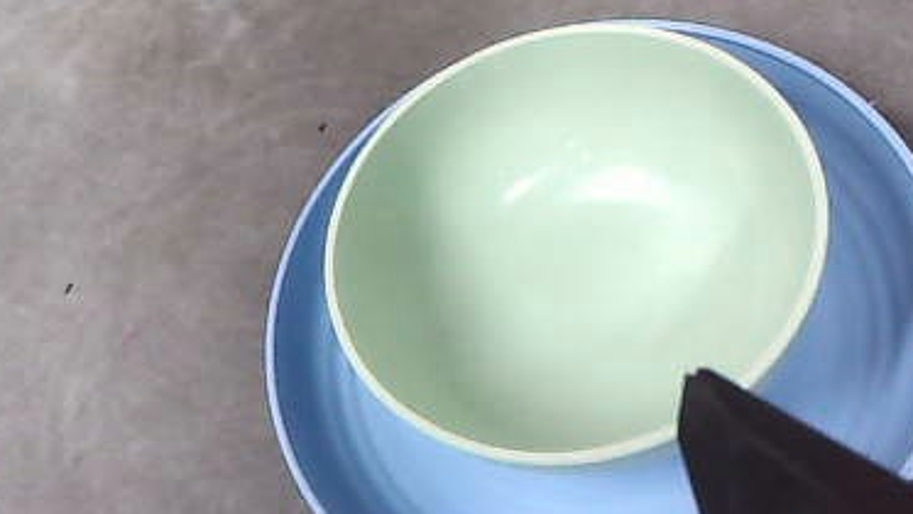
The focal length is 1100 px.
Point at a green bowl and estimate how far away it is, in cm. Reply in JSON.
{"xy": [581, 221], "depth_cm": 36.7}
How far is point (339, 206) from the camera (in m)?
0.35
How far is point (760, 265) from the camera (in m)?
0.32
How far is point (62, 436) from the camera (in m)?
0.41
